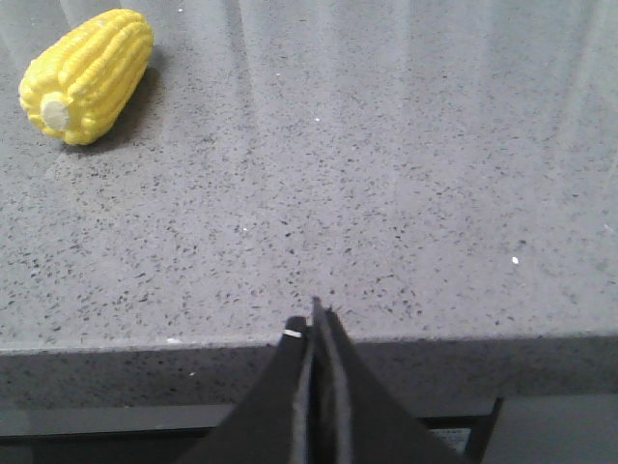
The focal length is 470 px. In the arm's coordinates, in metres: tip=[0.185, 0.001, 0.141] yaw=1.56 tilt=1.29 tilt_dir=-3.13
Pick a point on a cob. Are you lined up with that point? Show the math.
Cob: at (80, 82)
Spot straight below the gripper: (329, 430)
Gap right in the picture ≈ -0.121 m
Gap up in the picture ≈ 0.173 m
Picture right, in the arm's axes = (cos(yaw), sin(yaw)) = (cos(1.56), sin(1.56)) = (0.011, 1.000)
Picture up, in the arm's axes = (-sin(yaw), cos(yaw)) = (-1.000, 0.011)
Move = gap right · picture right + gap up · picture up = -0.121 · (0.011, 1.000) + 0.173 · (-1.000, 0.011) = (-0.174, -0.119) m
Goal = tip + move = (0.185, 0.001) + (-0.174, -0.119) = (0.011, -0.118) m
Distance to move = √((-0.174)² + (-0.119)²) = 0.211 m
Lined up (within 0.02 m)? 0.211 ≥ 0.02, so no
